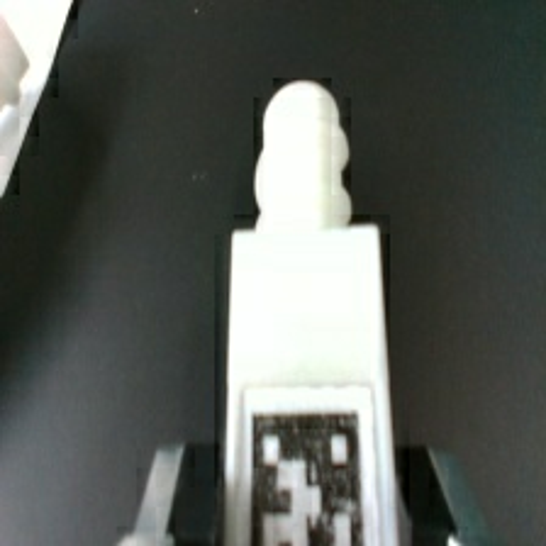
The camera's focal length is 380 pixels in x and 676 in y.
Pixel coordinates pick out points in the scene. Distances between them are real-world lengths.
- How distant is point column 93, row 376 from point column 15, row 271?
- 33 millimeters
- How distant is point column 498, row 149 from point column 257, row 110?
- 74 millimeters
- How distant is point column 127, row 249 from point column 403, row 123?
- 87 millimeters
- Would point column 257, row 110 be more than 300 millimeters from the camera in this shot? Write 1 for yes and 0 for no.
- 0
